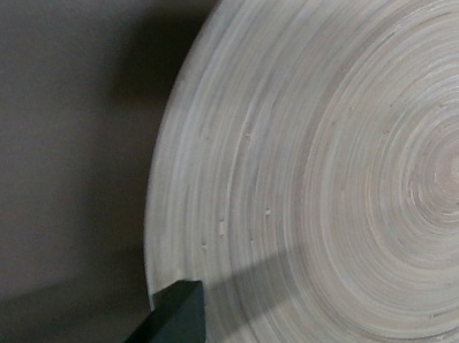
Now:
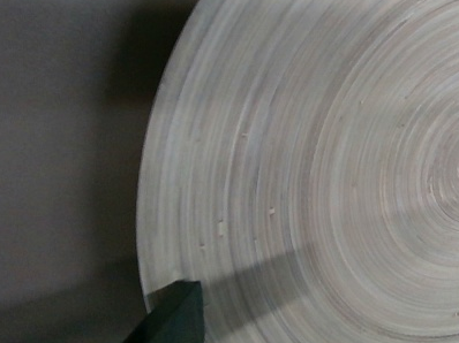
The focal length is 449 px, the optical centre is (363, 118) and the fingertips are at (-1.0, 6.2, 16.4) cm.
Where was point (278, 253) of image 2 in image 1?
[272, 254]
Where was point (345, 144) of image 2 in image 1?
[336, 148]
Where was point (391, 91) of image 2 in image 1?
[378, 99]
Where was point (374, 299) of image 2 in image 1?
[358, 299]
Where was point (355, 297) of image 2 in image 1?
[340, 299]
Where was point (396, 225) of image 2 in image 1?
[379, 227]
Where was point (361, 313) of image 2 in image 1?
[346, 315]
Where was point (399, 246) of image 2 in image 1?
[381, 249]
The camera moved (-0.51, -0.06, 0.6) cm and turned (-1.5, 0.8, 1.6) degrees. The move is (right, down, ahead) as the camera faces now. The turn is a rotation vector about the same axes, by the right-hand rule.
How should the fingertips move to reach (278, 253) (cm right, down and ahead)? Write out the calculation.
Match in image 1: (272, 254)
Lens distortion: small
Without the rotation = (272, 254) rotated by (1.5, -0.8, -1.6) degrees = (270, 244)
Parallax in y = 244 - 253 = -9 px, too small to triangulate
Depth ≈ 16.5 cm
Right of the camera = (x - centre x) × depth / focal length = (278 - 363) × 16.5 / 449 = -3.1 cm
Down from the camera = (y - centre y) × depth / focal length = (253 - 118) × 16.5 / 449 = 5.0 cm
Offset = (right, down, depth) - fingertips = (-3.1, 5.0, 16.5) - (-1.0, 6.2, 16.4) = (-2.1, -1.2, 0.1) cm
Between the fingers? maybe
